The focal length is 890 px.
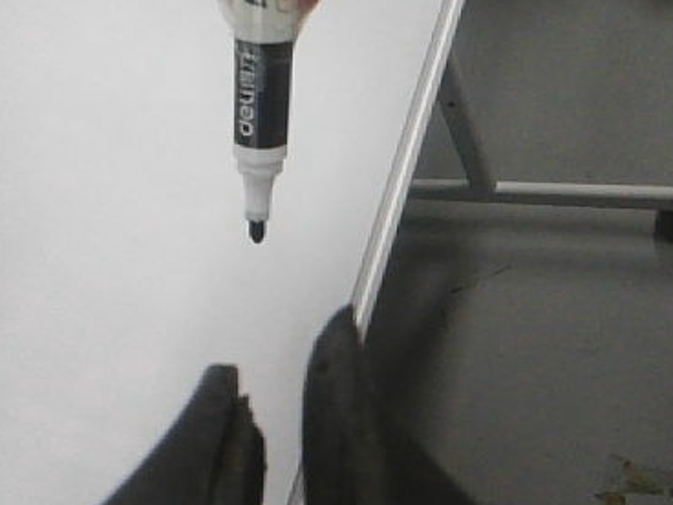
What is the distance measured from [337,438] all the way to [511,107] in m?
1.555

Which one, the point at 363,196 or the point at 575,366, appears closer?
the point at 363,196

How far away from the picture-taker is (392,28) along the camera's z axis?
0.642 metres

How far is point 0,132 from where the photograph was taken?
0.442 meters

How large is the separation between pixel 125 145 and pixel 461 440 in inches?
35.63

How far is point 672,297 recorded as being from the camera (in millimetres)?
1293

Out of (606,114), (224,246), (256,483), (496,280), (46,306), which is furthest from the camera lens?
(606,114)

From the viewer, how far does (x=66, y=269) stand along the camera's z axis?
0.445 meters

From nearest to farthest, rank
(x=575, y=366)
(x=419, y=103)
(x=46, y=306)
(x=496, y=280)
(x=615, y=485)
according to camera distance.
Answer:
(x=46, y=306) < (x=419, y=103) < (x=615, y=485) < (x=575, y=366) < (x=496, y=280)

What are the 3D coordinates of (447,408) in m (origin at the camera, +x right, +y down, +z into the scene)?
(0.157, 0.223, 1.304)

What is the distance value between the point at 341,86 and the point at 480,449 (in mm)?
795

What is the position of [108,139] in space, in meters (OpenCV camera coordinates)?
(-0.121, -0.060, 0.471)

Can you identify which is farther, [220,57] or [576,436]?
[576,436]

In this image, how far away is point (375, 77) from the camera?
61.4cm

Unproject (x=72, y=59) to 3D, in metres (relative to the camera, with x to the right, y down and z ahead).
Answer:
(-0.141, -0.103, 0.468)

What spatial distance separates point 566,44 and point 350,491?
1659 mm

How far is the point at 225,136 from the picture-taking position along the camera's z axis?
0.507 m

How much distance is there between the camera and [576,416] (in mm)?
1239

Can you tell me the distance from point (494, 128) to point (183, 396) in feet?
3.974

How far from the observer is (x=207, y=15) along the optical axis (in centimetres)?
51.6

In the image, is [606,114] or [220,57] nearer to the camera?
[220,57]

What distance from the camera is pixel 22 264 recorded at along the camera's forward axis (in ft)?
1.425

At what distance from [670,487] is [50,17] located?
97.7 cm
